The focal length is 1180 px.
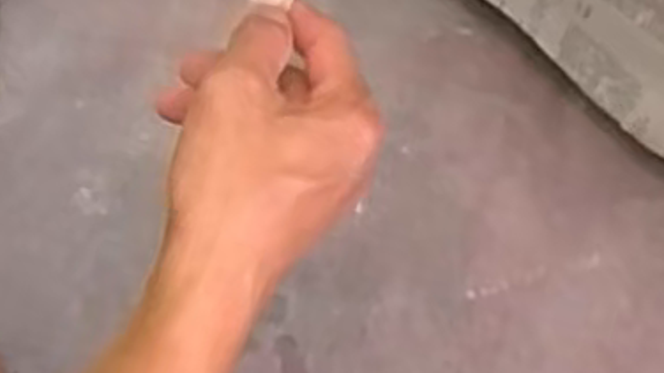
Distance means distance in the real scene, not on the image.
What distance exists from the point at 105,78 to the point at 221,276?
1.240 ft

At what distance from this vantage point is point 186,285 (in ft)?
1.37

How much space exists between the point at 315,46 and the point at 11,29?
1.203 ft

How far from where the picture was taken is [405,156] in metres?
0.75

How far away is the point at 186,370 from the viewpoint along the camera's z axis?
0.42 m

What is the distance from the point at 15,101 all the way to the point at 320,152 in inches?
14.94

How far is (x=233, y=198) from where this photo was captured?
16.67 inches

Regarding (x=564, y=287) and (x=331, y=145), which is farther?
(x=564, y=287)

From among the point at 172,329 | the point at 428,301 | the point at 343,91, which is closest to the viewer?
the point at 172,329

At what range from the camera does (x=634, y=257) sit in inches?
28.92

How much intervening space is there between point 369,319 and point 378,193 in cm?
8.0

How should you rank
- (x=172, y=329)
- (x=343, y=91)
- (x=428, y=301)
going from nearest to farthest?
1. (x=172, y=329)
2. (x=343, y=91)
3. (x=428, y=301)

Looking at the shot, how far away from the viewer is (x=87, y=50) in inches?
30.41

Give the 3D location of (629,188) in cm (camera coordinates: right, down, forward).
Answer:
(19.1, 0.1, 74.8)

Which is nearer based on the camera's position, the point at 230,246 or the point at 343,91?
the point at 230,246

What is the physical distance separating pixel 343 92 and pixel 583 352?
32.5 centimetres

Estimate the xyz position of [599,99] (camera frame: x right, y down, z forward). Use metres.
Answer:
(0.165, -0.053, 0.723)

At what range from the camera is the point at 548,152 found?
0.75 metres

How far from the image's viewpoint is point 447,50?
77.0cm

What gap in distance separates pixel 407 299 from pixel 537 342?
0.275 ft

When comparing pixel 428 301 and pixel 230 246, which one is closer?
pixel 230 246

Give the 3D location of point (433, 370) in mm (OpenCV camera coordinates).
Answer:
(62, 111, 710)

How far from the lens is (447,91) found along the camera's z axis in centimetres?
76.1
